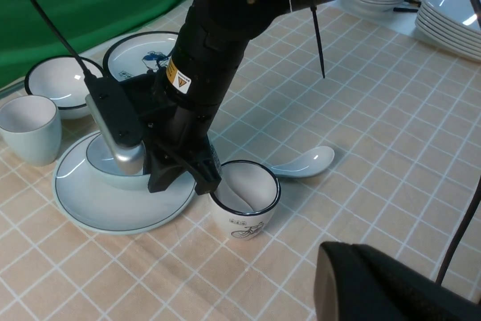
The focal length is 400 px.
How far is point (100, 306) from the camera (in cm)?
41.1
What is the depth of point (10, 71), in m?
0.639
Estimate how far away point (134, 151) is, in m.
0.322
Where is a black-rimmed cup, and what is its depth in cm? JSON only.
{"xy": [250, 184], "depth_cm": 46.3}
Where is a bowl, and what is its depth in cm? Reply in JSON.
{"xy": [54, 81], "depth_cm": 59.9}
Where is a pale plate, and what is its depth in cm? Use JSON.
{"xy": [108, 210], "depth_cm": 48.4}
